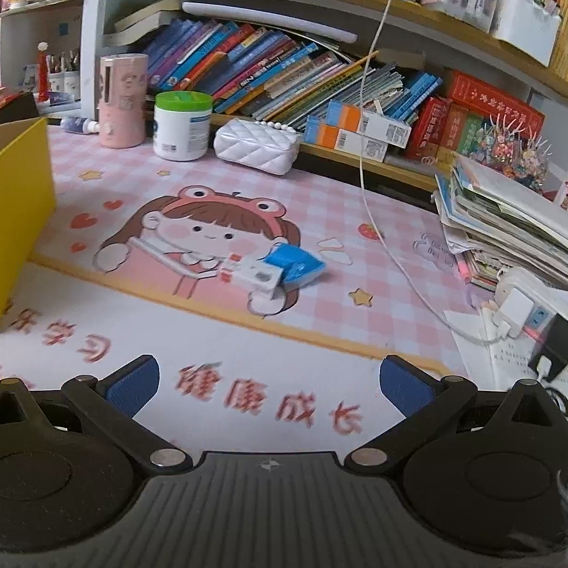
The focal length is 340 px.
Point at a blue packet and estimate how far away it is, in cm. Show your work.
Position in the image: (296, 265)
Opposite edges: (281, 244), (309, 282)
Apparent span = √((309 − 281)² + (282 − 244)²) = 47 px
Actual span ≈ 4.7 cm
Depth = focal length × actual span ÷ apparent span = 340 × 4.7 ÷ 47 = 34.0 cm
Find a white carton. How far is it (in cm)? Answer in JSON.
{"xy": [254, 276], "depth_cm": 30.8}
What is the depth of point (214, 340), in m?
0.265
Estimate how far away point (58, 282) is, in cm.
27.7
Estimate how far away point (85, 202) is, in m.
0.382
